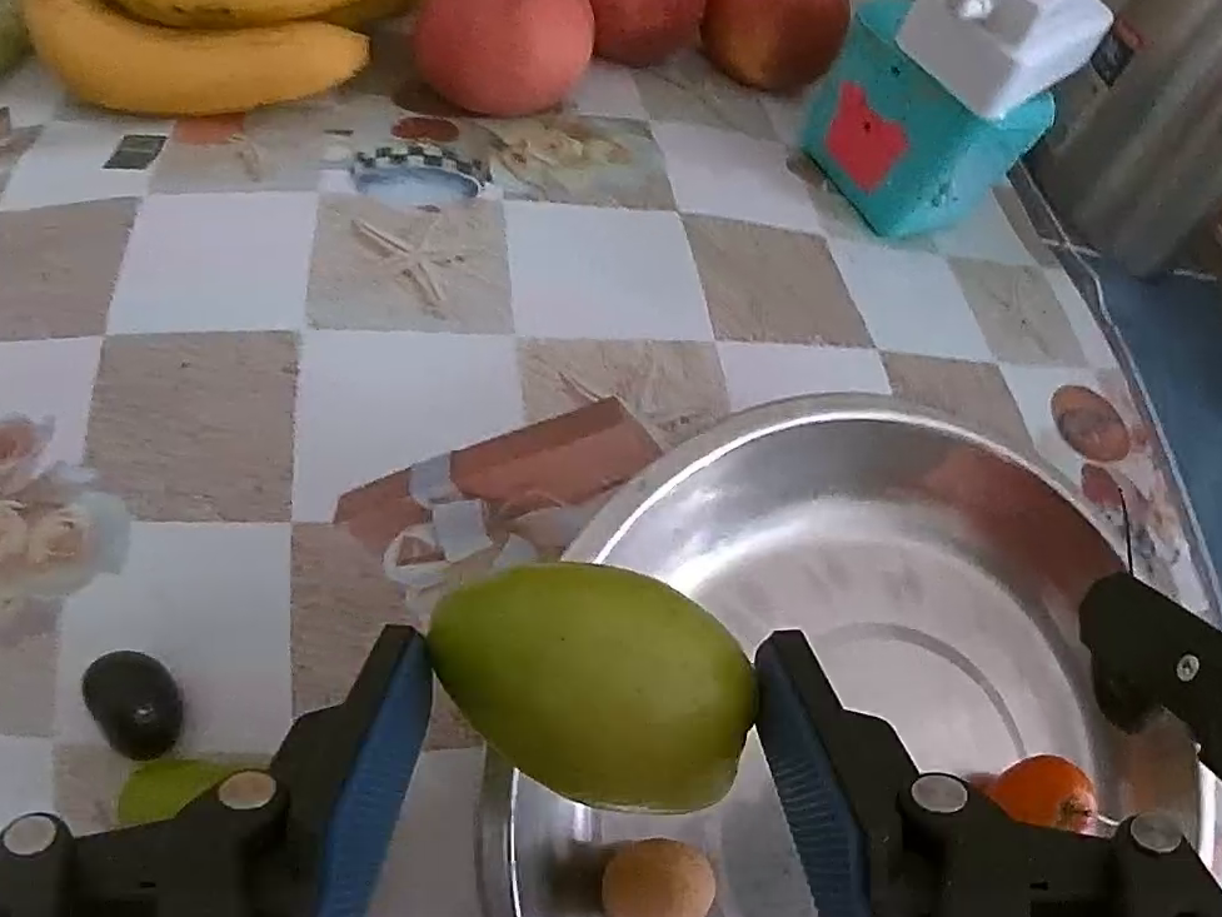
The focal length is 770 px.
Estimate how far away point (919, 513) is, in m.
0.229
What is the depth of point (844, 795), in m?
0.075
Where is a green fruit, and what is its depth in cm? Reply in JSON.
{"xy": [602, 681], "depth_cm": 10.2}
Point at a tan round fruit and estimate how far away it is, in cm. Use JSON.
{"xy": [657, 890], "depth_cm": 15.0}
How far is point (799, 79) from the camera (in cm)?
34.0
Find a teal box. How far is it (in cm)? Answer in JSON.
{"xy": [893, 138], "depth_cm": 27.6}
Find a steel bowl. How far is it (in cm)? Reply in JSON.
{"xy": [934, 567], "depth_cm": 22.7}
